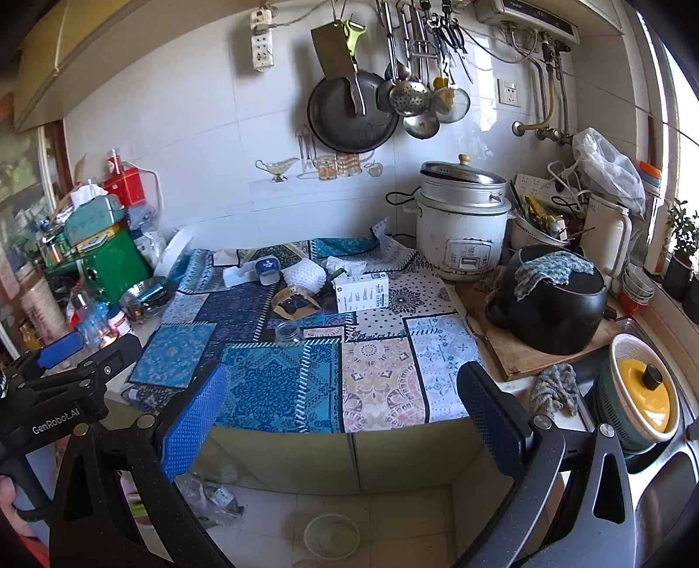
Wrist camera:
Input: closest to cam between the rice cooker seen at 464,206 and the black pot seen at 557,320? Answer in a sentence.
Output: Between the rice cooker seen at 464,206 and the black pot seen at 557,320, the one closer to the camera is the black pot.
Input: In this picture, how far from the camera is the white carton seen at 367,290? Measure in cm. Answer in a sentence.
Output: The white carton seen at 367,290 sits 57.0 centimeters from the camera.
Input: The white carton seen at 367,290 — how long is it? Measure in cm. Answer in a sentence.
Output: The object referred to as the white carton seen at 367,290 is roughly 11.1 centimeters long.
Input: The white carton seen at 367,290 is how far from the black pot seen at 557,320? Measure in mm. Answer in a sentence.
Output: The actual distance between the black pot seen at 557,320 and the white carton seen at 367,290 is close to 390 millimeters.
